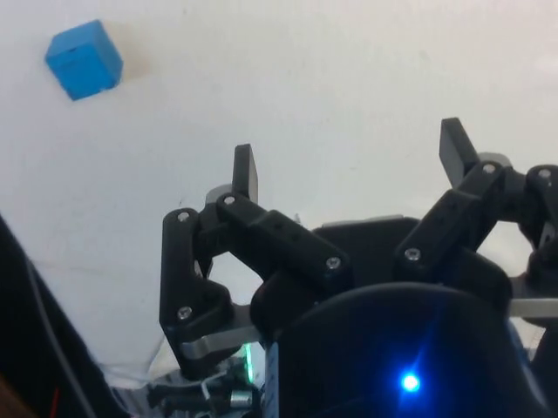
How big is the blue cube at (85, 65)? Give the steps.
Real span ≈ 6.7 cm
Edges: (68, 29), (99, 92)
Span in the image = √((99 - 68)² + (92 - 29)²) = 70 px
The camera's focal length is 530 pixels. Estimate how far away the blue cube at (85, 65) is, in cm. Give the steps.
Distance = focal length × real span / span in the image = 530 × 6.7 / 70 = 50.7 cm
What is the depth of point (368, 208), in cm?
73.3
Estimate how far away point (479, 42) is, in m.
0.577
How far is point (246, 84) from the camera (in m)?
0.586
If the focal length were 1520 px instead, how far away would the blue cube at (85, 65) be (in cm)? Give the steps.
Distance = focal length × real span / span in the image = 1520 × 6.7 / 70 = 145.5 cm
